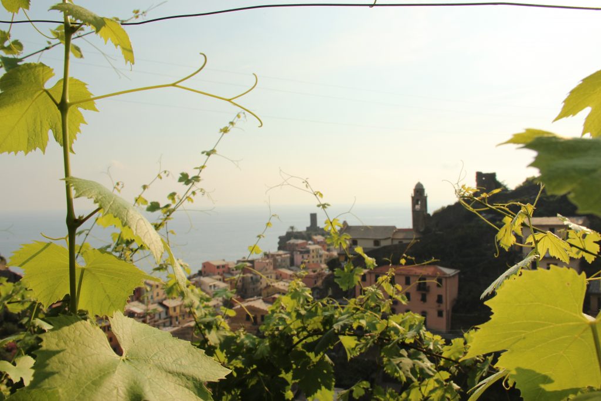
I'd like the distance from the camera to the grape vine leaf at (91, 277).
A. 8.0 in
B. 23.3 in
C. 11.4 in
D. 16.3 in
B
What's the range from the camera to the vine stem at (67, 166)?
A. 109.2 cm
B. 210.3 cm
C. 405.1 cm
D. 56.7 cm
D
